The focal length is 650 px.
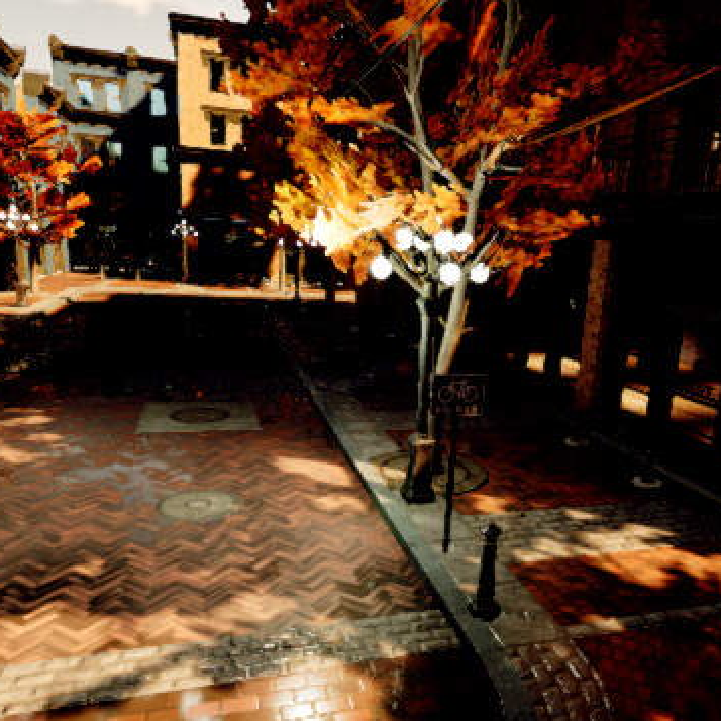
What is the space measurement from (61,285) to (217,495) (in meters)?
32.1

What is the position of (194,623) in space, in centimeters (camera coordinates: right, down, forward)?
(-146, 237, 582)

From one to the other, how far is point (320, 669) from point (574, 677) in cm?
205

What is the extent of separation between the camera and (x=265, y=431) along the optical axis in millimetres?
11683

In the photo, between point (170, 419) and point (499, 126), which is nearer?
point (499, 126)

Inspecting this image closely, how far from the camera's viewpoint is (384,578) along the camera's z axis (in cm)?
662

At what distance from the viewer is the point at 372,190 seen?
7625mm

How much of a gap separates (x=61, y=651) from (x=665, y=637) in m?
5.17

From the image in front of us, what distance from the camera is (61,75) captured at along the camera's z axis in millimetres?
49026

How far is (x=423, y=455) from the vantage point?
26.8ft

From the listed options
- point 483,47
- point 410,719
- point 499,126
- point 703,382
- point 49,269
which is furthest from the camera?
point 49,269

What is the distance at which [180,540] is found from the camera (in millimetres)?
7426

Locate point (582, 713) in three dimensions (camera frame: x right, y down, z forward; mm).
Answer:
(1641, 2610, 4457)

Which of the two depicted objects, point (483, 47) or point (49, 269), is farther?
point (49, 269)

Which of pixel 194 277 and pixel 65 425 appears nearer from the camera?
pixel 65 425

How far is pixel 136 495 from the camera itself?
8668 mm

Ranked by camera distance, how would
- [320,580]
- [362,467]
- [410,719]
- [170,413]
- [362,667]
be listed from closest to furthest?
[410,719] < [362,667] < [320,580] < [362,467] < [170,413]

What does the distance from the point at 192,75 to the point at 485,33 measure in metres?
36.3

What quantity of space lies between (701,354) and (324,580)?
17.1 meters

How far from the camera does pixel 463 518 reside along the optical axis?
781 centimetres

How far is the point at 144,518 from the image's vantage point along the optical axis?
800cm

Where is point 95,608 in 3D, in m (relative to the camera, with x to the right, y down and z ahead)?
(-2.39, 2.29, 6.05)

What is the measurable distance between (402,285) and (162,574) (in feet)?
51.3
